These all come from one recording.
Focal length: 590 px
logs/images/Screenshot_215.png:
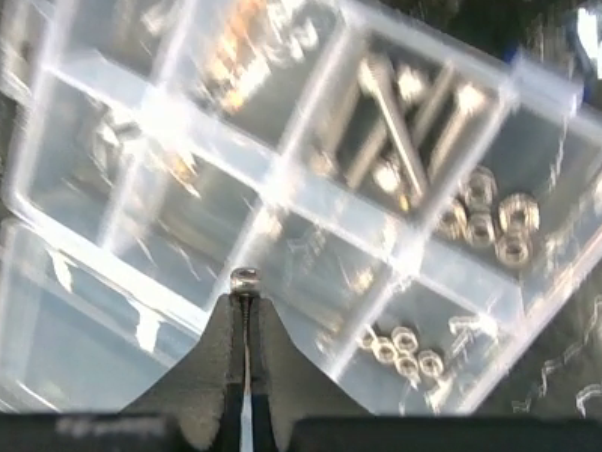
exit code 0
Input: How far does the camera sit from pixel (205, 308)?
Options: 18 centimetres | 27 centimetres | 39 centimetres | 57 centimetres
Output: 27 centimetres
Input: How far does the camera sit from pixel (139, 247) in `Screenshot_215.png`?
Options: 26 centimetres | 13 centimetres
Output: 26 centimetres
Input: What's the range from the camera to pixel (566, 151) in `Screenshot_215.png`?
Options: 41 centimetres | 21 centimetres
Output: 21 centimetres
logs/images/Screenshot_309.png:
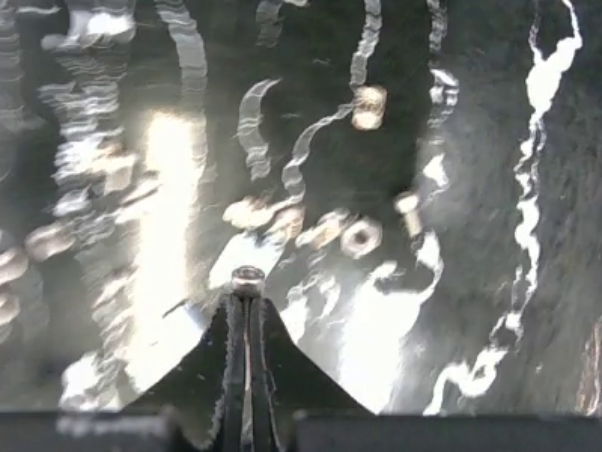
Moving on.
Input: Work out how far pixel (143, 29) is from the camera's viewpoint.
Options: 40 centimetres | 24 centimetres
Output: 24 centimetres
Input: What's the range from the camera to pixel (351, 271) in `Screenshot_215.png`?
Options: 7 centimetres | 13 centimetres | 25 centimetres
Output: 25 centimetres
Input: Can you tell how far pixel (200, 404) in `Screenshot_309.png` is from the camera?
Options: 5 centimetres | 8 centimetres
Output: 8 centimetres
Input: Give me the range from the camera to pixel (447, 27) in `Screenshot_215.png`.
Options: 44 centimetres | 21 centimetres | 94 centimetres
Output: 21 centimetres
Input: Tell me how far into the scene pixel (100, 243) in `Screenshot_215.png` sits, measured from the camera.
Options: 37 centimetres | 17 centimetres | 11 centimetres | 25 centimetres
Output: 25 centimetres
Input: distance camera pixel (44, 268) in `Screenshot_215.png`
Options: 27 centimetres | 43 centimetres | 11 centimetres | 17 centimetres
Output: 27 centimetres
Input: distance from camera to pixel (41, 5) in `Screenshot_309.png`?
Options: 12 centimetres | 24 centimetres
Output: 24 centimetres
